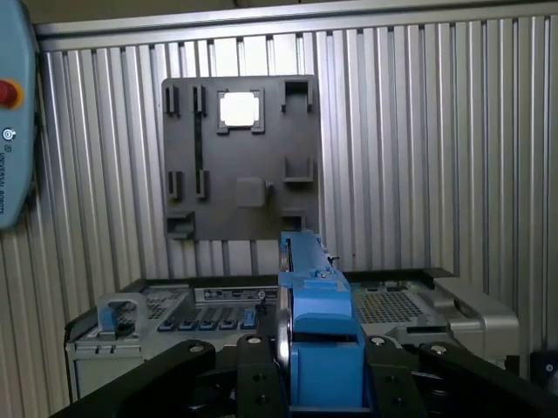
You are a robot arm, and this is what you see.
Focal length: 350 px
<question>Does the spot at [57, 369] lie beyond 1200 mm of the camera?
A. No
B. Yes</question>
<answer>A</answer>
<question>How far back from the lens is the spot at [198, 39]?
A. 457 mm
B. 702 mm
C. 193 mm
D. 297 mm</question>
<answer>A</answer>
<question>Could you estimate how far the spot at [251, 216] is from the camera?
A. 120 mm
B. 61 mm
C. 463 mm
D. 236 mm</question>
<answer>C</answer>
<question>Compare the depth of the spot at [523, 248] and the spot at [351, 369]. Which is farther?
A. the spot at [523, 248]
B. the spot at [351, 369]</question>
<answer>A</answer>
<question>Quick one: depth of the spot at [99, 216]?
A. 987 mm
B. 226 mm
C. 472 mm</question>
<answer>C</answer>
